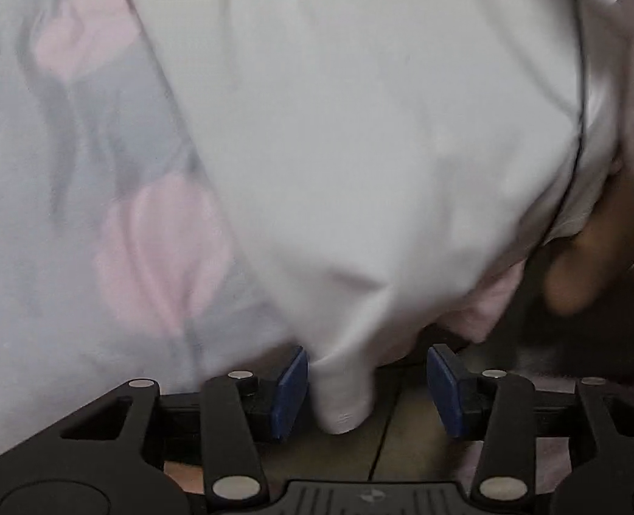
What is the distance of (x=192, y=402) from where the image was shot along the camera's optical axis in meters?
0.098

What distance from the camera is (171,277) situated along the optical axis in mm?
198

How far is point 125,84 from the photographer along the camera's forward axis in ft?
0.725

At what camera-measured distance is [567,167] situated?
262 millimetres

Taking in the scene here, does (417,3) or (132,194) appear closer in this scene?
(132,194)

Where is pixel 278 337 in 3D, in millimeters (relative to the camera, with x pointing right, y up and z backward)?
(-18, -36, -206)

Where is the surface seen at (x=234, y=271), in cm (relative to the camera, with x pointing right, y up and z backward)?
(-3.8, -0.7, -20.5)

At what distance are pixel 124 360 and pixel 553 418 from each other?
0.557 ft

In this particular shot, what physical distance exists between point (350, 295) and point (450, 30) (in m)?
0.194

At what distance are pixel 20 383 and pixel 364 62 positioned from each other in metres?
0.247

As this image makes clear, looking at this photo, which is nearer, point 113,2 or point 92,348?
point 92,348

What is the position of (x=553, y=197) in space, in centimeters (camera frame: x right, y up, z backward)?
(15.4, 3.9, -26.8)

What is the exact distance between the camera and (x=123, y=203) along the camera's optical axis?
0.666ft

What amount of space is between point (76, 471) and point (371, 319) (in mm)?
169

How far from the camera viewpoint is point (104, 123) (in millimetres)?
213

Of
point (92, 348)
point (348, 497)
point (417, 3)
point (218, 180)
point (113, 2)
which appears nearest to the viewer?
point (348, 497)

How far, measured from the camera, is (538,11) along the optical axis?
300 mm

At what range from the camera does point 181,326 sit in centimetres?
19.4

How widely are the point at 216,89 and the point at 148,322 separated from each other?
0.122 m

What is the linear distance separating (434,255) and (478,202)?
1.67 inches

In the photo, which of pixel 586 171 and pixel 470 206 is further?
pixel 586 171

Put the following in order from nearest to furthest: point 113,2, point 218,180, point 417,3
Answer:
point 218,180
point 113,2
point 417,3

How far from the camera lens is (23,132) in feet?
0.670
